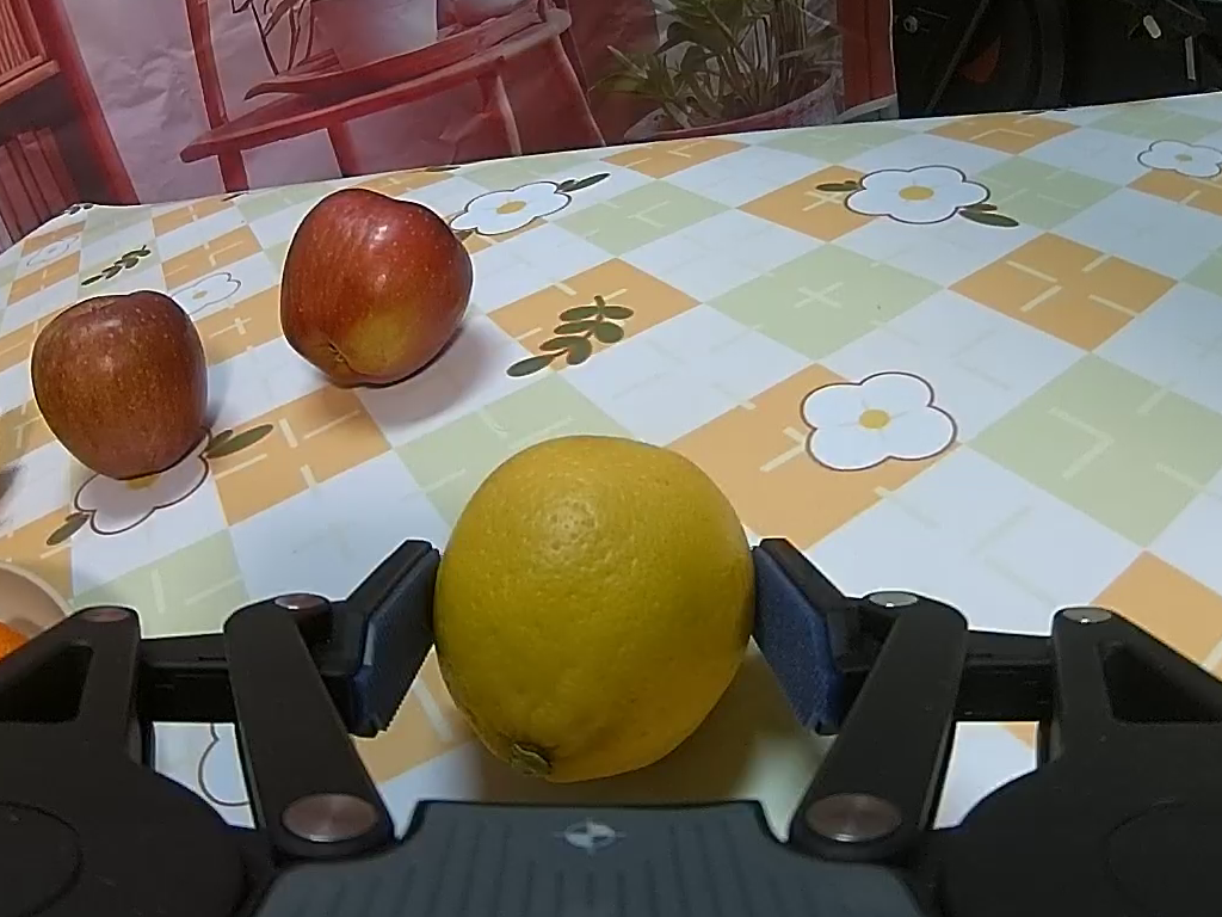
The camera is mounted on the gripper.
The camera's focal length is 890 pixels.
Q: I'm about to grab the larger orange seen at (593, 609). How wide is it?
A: 47 millimeters
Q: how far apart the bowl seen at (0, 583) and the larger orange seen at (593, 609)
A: 184 millimeters
